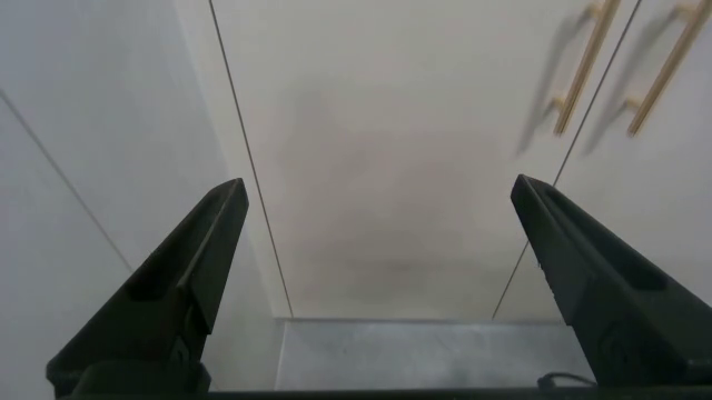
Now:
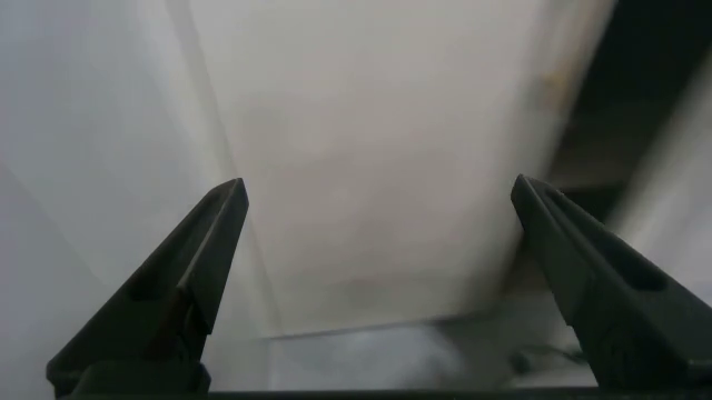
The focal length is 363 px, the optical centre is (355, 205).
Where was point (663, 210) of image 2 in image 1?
[682, 245]
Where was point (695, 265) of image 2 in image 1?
out of view
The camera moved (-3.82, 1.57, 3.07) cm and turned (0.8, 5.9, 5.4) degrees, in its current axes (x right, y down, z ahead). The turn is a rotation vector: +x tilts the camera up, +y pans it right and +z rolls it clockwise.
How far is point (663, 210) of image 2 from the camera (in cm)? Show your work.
In image 1: (682, 245)
Lens distortion: small
Without the rotation = (682, 245) rotated by (-0.8, -5.9, -5.4) degrees = (622, 220)
Parallax in x = 622 - 663 = -41 px
Pixels from centre = 622 - 355 = 267 px
Depth = (focal length · move right - pixels from centre · move ahead) / parallax = (363 · (-3.82) - 267 · 3.07) / (-41) = (-1386.66 - 819.69) / (-41) = -2206.35 / (-41) = 53.8 cm
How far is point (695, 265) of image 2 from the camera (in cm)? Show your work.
In image 1: out of view, so can't triangulate
Depth ≈ 67.3 cm
